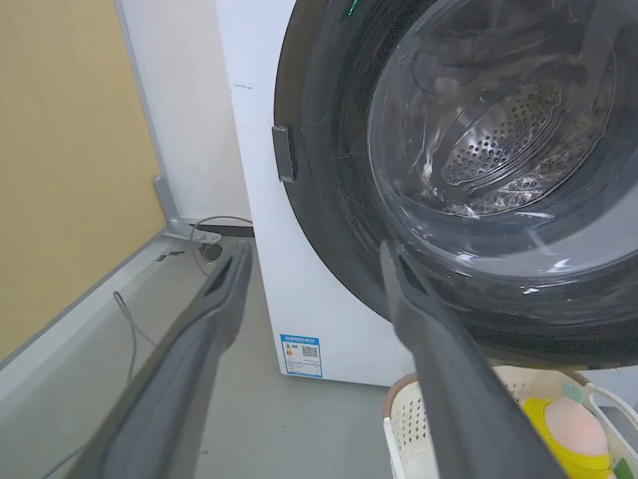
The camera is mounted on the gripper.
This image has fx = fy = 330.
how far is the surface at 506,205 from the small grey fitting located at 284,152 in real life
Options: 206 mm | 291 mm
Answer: 291 mm
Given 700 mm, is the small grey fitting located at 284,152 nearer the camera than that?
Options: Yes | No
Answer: Yes
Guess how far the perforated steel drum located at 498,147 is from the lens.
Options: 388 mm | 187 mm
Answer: 388 mm
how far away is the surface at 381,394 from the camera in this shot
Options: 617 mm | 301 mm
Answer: 617 mm
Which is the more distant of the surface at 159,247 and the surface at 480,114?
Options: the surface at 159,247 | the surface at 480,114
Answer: the surface at 159,247
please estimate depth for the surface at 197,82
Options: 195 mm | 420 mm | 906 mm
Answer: 906 mm
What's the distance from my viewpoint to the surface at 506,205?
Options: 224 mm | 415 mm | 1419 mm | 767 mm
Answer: 415 mm
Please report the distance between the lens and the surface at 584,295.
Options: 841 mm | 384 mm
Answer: 384 mm
